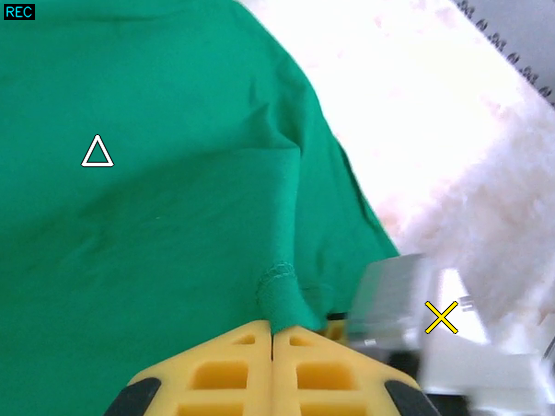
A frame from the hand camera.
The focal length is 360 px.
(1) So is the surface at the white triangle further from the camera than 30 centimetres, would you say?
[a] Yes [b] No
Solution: b
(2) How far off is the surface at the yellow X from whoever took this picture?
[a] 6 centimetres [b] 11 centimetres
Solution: b
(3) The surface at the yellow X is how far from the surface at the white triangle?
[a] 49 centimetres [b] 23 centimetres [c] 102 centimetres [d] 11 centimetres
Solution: b
